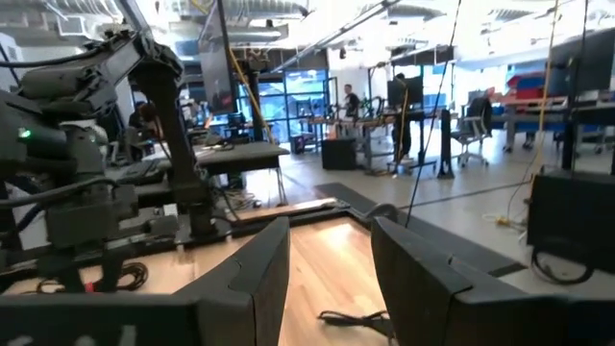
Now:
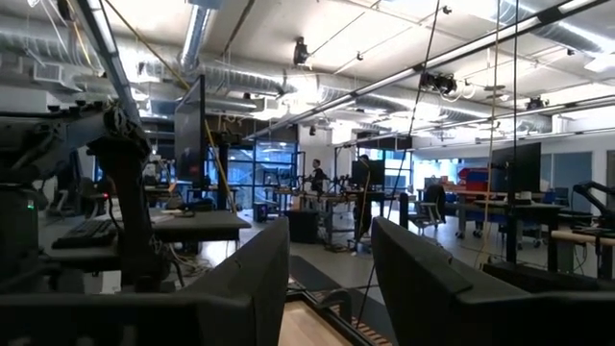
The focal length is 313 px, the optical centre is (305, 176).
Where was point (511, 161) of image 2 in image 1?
[576, 57]
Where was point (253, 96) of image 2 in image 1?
[275, 23]
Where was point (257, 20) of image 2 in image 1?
out of view
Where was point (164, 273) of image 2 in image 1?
[213, 199]
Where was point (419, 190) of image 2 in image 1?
[462, 106]
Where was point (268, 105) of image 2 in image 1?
[293, 30]
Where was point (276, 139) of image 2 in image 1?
[305, 68]
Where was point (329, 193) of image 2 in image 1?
[365, 118]
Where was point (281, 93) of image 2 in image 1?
[305, 15]
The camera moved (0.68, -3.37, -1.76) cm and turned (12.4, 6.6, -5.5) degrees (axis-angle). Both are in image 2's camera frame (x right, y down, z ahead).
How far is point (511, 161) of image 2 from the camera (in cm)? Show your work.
In image 1: (576, 57)
Lens distortion: small
With the camera's turn undone = (576, 57) rotated by (-12.4, -6.6, 5.5) degrees = (514, 157)
Parallax in y = 157 - 161 = -4 px, too small to triangulate
Depth by eye ≈ 274.0 cm
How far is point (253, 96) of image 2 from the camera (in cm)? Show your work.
In image 1: (275, 23)
Lens distortion: small
With the camera's turn undone = (275, 23) rotated by (-12.4, -6.6, 5.5) degrees = (253, 95)
Parallax in y = 95 - 96 = -1 px, too small to triangulate
Depth by eye ≈ 557.8 cm
